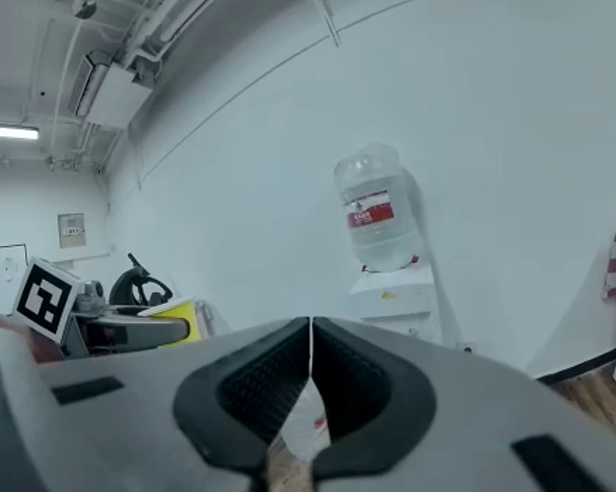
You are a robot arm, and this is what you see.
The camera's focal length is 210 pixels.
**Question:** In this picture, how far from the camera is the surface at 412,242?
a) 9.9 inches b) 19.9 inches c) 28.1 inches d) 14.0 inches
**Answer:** c

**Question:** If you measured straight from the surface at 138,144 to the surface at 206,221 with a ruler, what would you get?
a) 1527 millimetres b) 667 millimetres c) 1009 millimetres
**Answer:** a

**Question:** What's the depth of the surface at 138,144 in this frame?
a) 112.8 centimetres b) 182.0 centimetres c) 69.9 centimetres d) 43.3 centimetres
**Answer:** b

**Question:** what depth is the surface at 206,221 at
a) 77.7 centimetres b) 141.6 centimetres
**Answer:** b

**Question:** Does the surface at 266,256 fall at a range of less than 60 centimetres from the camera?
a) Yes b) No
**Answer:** b

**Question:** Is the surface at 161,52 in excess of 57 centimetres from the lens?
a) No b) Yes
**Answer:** b

